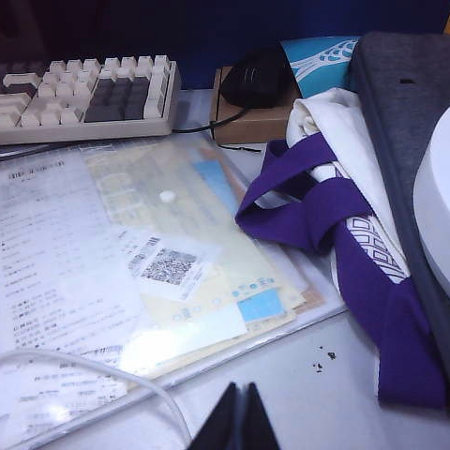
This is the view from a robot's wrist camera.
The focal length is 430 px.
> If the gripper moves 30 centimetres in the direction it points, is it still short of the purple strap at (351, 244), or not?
No.
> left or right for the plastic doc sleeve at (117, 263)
Left.
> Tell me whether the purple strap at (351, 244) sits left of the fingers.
No.
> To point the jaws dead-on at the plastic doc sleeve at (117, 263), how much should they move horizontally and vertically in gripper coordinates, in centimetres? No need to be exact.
Left 11 centimetres / down 10 centimetres.
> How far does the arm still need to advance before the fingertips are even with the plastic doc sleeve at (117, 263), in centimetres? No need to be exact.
Approximately 17 centimetres.
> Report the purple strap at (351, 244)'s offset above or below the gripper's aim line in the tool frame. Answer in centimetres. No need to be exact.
Down 7 centimetres.
